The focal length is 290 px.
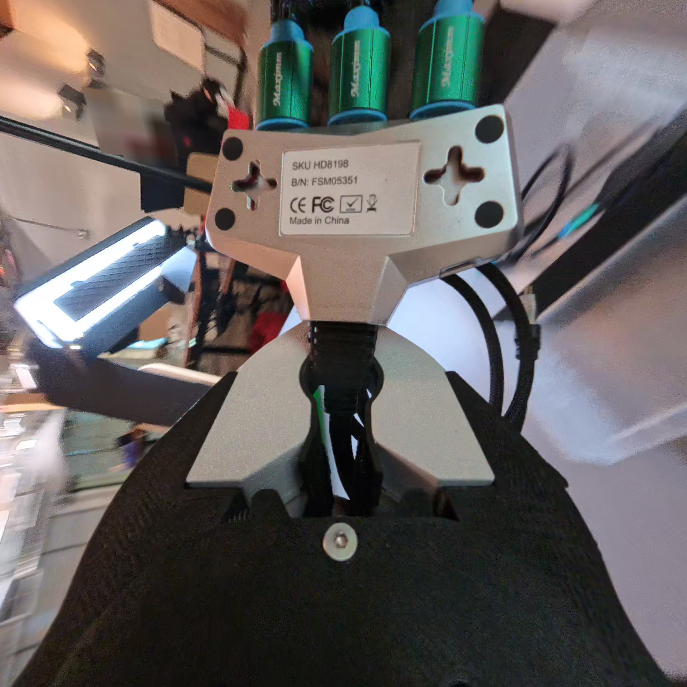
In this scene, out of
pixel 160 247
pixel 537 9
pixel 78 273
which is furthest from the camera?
pixel 160 247

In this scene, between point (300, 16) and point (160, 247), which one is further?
point (160, 247)

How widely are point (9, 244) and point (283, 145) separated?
6237mm

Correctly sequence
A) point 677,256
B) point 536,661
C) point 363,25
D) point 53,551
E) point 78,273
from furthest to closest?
point 53,551 > point 78,273 > point 677,256 > point 363,25 > point 536,661

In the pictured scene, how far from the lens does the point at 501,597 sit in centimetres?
4.3

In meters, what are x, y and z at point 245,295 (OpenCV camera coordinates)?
(-1.131, -0.552, 3.332)

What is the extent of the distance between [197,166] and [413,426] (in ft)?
6.156

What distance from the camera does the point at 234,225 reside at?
0.090 metres

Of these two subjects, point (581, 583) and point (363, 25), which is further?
point (363, 25)

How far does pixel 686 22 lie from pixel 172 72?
270.34 inches

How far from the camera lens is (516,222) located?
0.075 meters

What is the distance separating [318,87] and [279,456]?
2087mm

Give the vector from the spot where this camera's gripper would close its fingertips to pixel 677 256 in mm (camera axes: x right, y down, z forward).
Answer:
(289, -66, 105)

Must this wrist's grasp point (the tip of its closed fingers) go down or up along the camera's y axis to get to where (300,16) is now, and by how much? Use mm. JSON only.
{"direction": "up", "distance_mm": 92}

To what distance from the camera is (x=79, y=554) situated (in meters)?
4.318

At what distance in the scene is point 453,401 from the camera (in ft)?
0.270

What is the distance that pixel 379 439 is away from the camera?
71 mm

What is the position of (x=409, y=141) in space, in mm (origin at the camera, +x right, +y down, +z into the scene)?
(18, -56, 80)

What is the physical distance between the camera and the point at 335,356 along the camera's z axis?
9.5 centimetres

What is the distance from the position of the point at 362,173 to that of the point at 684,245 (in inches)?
13.04

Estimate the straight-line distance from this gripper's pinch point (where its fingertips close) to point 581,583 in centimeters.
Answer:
11.5

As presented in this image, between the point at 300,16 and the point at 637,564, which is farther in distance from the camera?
the point at 637,564

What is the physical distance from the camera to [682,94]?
0.252 metres

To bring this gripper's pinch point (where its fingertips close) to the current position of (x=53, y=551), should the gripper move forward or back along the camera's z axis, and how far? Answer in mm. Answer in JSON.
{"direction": "forward", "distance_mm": 4109}

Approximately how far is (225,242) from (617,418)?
0.363 metres

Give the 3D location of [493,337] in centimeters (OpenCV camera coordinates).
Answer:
(9.0, -0.3, 17.2)

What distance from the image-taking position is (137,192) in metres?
4.005
